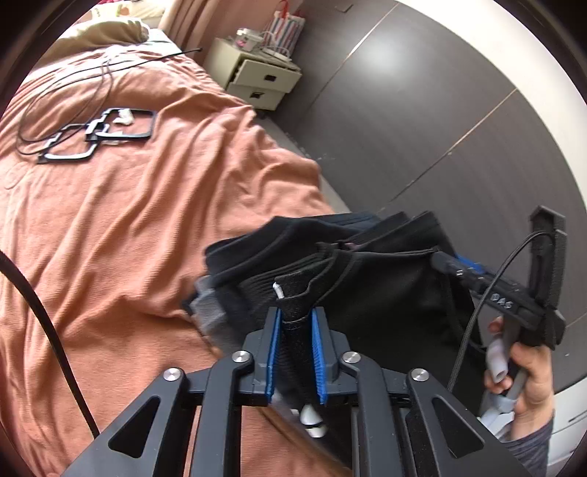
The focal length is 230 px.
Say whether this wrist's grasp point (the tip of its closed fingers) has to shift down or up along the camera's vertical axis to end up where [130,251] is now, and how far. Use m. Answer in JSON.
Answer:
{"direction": "up", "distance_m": 0.036}

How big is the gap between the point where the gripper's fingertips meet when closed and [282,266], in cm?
3.9

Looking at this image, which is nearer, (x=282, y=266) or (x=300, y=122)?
(x=282, y=266)

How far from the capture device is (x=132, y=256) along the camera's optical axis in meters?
0.17

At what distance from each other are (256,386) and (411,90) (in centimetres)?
111.6

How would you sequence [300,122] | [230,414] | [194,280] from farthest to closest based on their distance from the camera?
[300,122] > [194,280] > [230,414]

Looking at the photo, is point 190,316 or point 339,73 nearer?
point 190,316

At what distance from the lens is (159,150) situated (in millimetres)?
227

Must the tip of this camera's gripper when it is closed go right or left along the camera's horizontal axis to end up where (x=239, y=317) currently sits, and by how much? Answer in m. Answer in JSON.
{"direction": "left", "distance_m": 0.034}

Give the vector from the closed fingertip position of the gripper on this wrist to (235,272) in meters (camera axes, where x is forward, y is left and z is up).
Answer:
(0.013, 0.038, 0.022)

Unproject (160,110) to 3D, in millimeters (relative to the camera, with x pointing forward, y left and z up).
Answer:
(253, 208, 223)

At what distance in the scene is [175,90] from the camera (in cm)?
26.7

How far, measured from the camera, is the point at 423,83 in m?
0.64

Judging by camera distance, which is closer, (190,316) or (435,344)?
(190,316)

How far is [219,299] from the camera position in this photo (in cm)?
13.8

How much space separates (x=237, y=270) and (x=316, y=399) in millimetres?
99

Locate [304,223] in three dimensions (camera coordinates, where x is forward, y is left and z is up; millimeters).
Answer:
(191, -9, 25)

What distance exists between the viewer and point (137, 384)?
12.0 cm

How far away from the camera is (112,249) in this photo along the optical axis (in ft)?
0.51

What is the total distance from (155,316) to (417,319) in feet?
0.78

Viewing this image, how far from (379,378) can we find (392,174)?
1.05 m

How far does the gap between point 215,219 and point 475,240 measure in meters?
1.03

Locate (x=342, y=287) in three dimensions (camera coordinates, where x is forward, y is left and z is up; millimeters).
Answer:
(153, -34, -24)

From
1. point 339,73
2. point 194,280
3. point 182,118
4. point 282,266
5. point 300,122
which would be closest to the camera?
point 282,266

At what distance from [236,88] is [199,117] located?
2.663ft

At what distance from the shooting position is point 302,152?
3.961 ft

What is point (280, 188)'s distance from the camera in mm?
307
